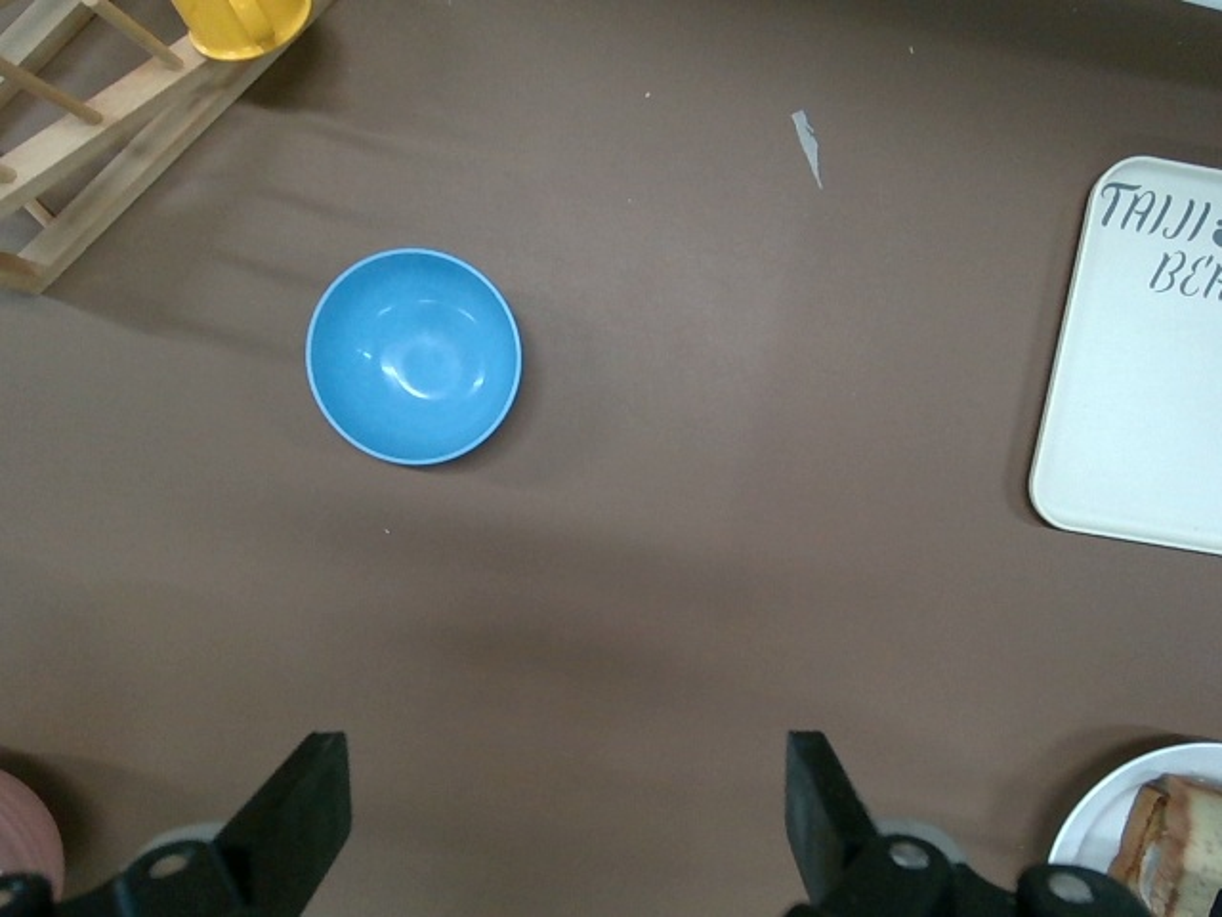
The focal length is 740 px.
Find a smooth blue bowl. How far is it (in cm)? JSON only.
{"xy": [413, 344], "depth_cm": 49.7}
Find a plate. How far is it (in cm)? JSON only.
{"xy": [1089, 839], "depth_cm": 54.9}
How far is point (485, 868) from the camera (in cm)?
54.8
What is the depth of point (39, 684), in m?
0.527
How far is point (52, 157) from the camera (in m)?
0.425
